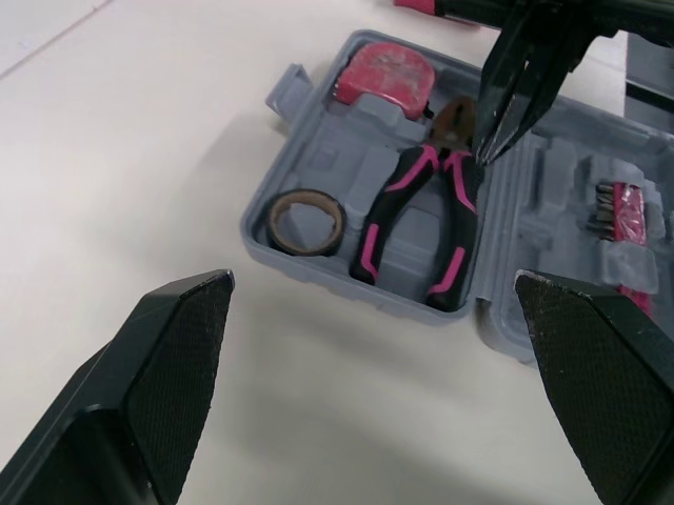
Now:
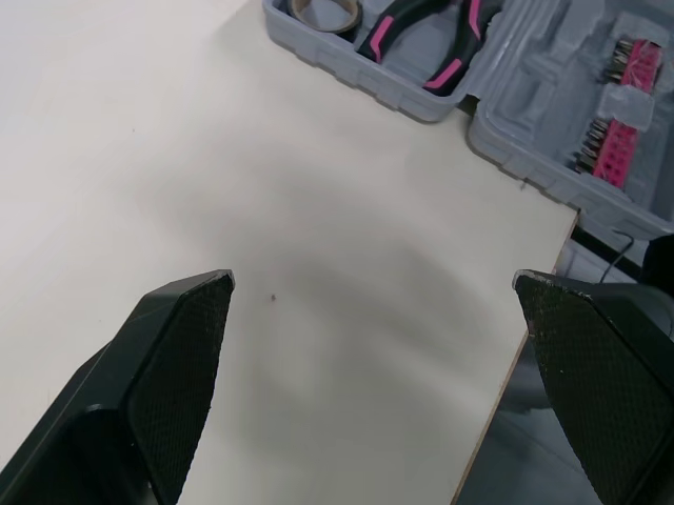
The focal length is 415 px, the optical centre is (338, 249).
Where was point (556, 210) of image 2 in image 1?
hidden
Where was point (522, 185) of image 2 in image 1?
hidden
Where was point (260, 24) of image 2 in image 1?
[239, 246]
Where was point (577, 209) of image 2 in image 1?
hidden
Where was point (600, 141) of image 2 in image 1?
hidden
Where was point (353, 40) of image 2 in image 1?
[341, 247]
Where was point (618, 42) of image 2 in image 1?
[598, 186]
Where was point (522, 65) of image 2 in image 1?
[517, 237]
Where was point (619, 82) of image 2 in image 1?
[614, 236]
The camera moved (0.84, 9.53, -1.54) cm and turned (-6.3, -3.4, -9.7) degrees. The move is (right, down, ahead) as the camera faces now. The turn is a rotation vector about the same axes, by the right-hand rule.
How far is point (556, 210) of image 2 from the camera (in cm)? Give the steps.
Same point in image 1: hidden, so can't triangulate
Estimated depth ≈ 21.5 cm
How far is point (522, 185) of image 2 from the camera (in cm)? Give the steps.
Same point in image 1: hidden, so can't triangulate
Estimated depth ≈ 21.8 cm
